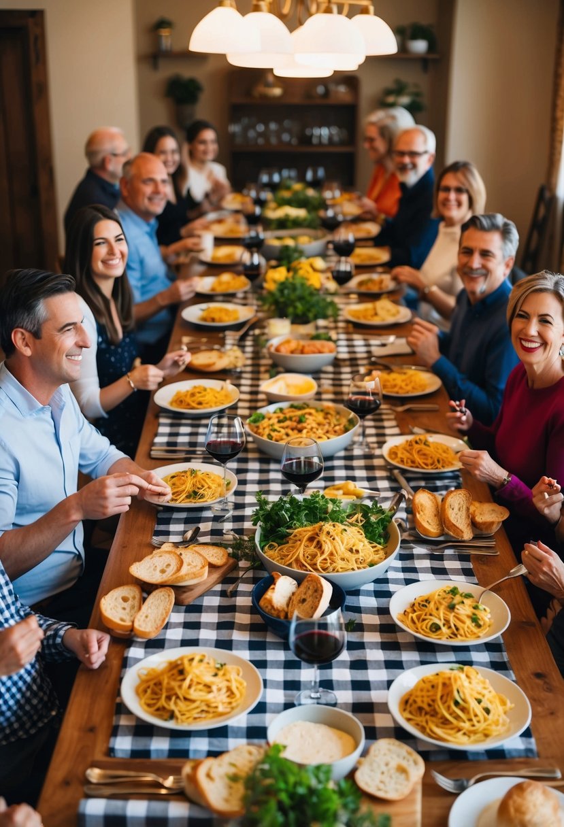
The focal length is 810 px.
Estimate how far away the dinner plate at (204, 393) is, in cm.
267.0
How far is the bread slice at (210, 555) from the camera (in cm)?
175.0
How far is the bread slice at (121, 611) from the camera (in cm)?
159.2
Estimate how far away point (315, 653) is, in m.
1.258
